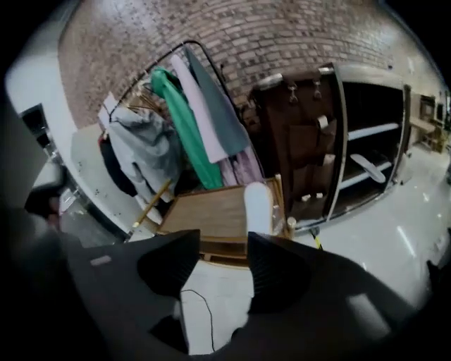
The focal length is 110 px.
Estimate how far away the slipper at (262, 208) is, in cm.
40.1
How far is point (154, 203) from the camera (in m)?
0.546
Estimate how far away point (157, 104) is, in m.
0.729
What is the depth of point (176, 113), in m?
0.411
